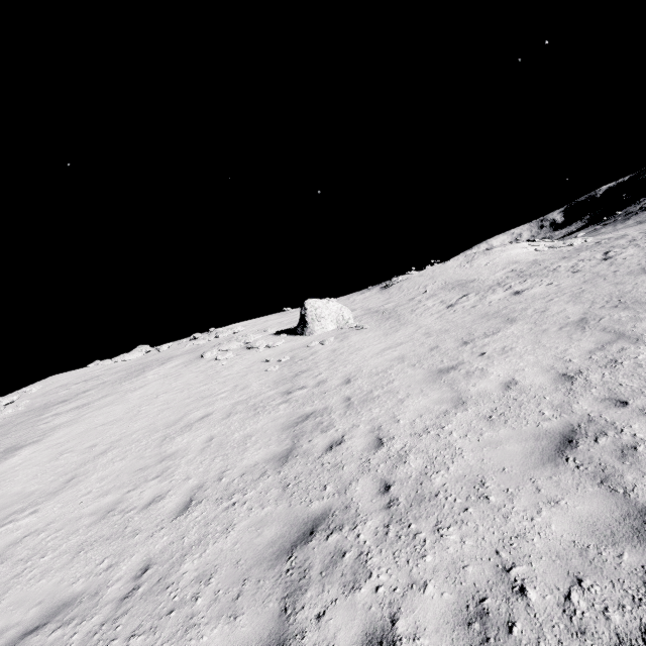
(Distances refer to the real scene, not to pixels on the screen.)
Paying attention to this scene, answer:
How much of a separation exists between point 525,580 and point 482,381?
201 inches

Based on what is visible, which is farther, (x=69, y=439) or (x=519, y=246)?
(x=519, y=246)

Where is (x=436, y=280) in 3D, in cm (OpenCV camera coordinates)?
(978, -370, 2783)

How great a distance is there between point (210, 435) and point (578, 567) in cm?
880

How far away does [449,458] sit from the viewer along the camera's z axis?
5.47 m

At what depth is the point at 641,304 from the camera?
356 inches

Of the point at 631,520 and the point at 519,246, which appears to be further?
the point at 519,246

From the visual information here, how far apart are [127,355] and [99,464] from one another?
58.5 feet

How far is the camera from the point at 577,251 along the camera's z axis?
2231 cm

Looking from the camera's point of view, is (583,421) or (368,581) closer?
(368,581)

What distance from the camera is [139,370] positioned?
21250 mm

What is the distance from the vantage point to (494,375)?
7.89 metres

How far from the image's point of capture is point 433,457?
18.5ft

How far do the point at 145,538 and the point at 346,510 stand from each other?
3929 millimetres

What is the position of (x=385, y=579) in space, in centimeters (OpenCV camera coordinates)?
(72, 297, 373)

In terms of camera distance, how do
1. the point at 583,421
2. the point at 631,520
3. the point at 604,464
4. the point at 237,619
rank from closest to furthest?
the point at 631,520
the point at 237,619
the point at 604,464
the point at 583,421

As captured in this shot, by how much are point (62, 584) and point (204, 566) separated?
110 inches

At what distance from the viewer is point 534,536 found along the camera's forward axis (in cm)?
362

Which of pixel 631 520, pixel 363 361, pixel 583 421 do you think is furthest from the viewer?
pixel 363 361

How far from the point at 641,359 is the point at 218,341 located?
75.3 ft

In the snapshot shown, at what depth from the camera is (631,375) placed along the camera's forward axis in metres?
5.96

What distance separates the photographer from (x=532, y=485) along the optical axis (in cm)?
433

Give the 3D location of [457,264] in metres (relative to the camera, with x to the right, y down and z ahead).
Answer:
(12.57, -5.41, 30.12)
